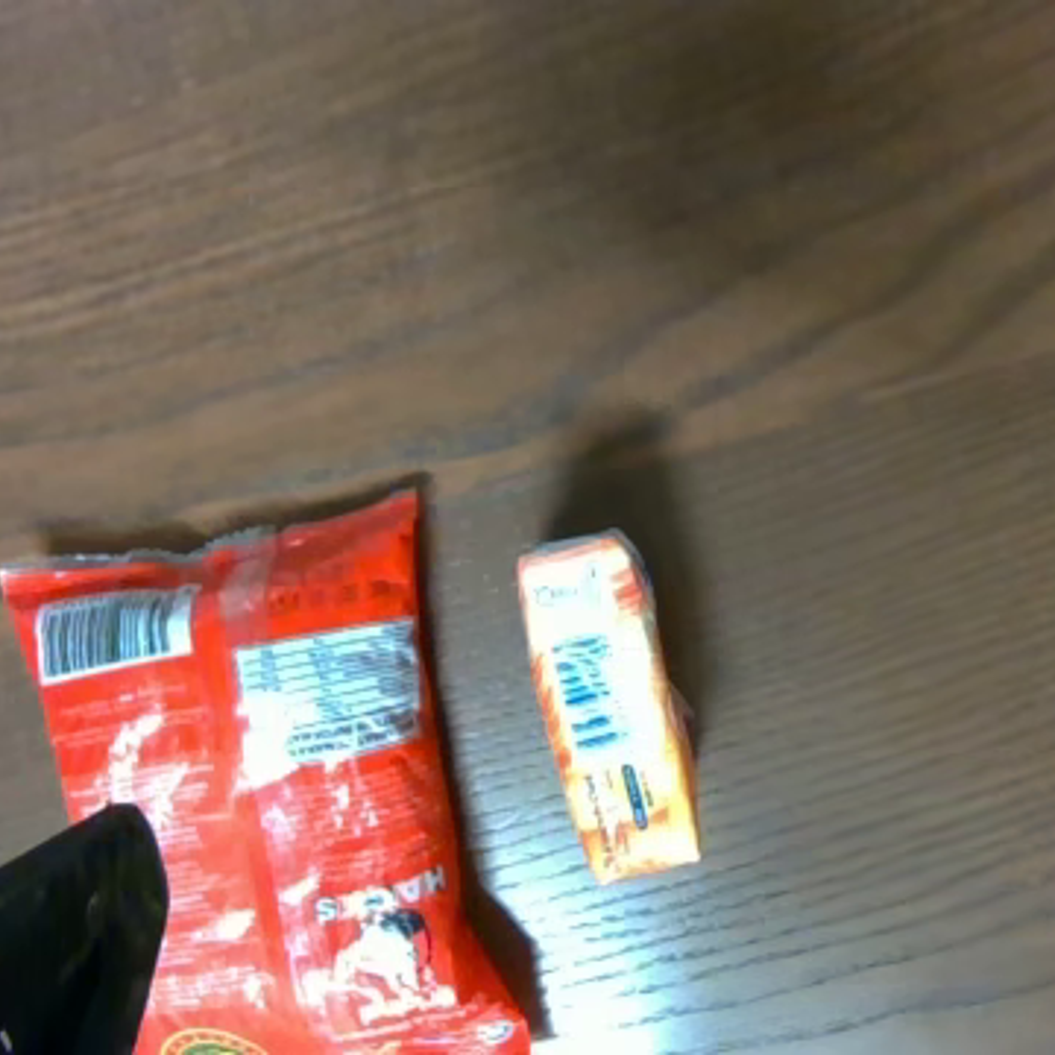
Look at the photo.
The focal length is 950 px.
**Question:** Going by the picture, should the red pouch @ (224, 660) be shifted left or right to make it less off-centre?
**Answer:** Right

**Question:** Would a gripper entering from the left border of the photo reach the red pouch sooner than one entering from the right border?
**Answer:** Yes

